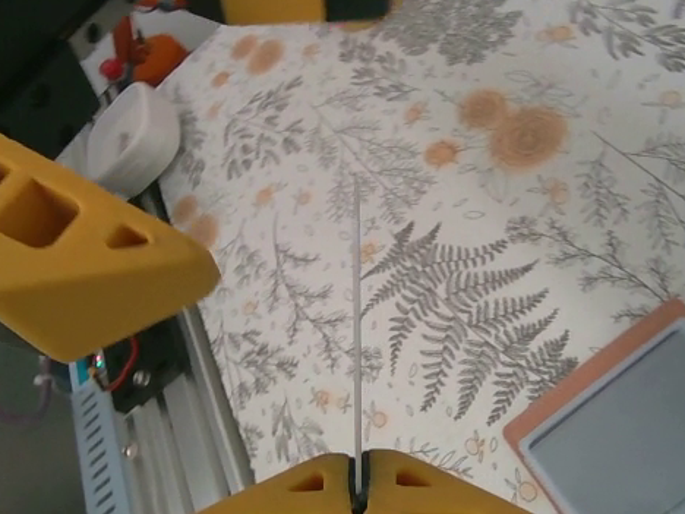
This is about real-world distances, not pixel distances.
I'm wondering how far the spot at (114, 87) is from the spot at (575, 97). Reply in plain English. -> The distance from the spot at (575, 97) to the spot at (114, 87) is 53.8 cm.
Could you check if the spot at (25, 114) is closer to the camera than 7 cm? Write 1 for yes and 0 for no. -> 0
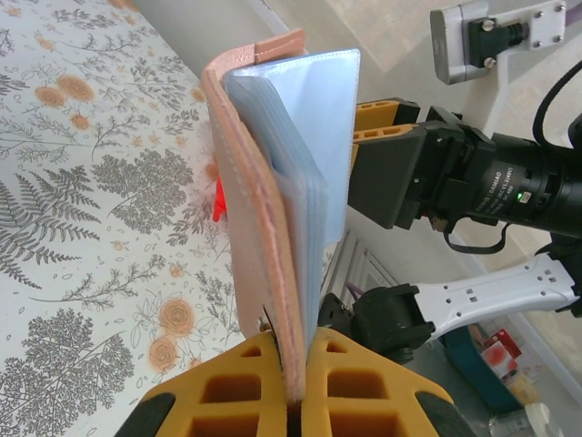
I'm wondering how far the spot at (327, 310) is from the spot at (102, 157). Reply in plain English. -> The distance from the spot at (102, 157) to the spot at (327, 310) is 37.3 cm.
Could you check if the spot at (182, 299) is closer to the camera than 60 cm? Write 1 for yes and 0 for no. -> 1
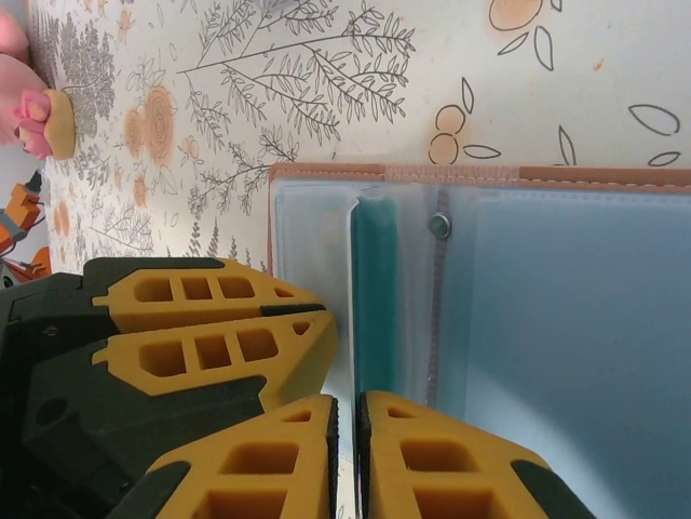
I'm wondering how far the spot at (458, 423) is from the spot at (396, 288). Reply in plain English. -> The distance from the spot at (396, 288) to the spot at (458, 423) is 5.5 cm.
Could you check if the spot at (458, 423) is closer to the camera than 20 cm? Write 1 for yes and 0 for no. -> 1
